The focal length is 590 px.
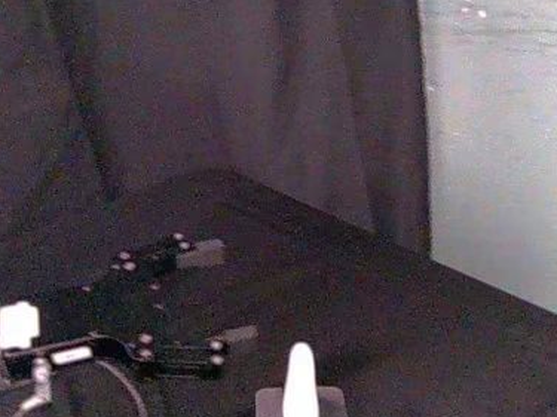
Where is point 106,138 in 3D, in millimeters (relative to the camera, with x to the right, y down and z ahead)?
(-239, -97, 801)

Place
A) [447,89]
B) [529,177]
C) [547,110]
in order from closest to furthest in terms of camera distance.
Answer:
[547,110]
[529,177]
[447,89]

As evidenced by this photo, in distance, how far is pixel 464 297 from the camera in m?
0.53

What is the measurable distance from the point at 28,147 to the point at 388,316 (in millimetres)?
506

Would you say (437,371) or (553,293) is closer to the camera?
(437,371)

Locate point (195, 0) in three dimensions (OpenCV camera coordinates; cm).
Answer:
(-11.3, -28.2, 77.8)

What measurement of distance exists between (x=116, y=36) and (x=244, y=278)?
0.38 meters

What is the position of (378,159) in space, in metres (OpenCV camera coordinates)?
(0.155, -0.077, 0.920)

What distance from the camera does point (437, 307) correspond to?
0.52 meters

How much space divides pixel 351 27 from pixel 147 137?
1.095ft

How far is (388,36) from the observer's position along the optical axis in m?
0.83

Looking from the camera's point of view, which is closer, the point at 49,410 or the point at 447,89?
the point at 49,410

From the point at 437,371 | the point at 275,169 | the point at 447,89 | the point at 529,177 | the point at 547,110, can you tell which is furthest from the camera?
the point at 275,169

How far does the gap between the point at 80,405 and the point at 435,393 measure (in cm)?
27.5

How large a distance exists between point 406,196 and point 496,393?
0.53 metres

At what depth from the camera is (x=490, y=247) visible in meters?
0.91

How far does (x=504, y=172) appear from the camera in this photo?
2.770 feet

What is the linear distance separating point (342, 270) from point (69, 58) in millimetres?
440

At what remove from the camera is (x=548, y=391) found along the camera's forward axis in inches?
16.68

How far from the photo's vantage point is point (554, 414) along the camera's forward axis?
0.41 m

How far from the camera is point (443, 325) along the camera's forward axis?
1.642 feet

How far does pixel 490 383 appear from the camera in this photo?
438mm

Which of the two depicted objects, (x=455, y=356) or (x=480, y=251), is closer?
(x=455, y=356)
